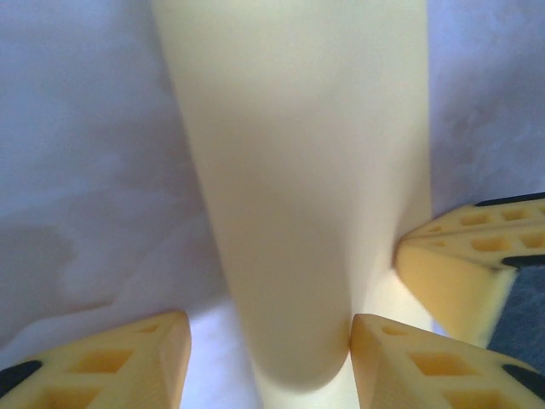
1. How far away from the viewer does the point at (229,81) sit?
8.3 cm
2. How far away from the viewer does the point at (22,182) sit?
6.9 cm
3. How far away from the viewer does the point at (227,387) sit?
10.7 cm
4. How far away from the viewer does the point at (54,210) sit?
7.2 cm
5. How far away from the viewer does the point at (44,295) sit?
7.6 cm
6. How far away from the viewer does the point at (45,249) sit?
7.4 cm
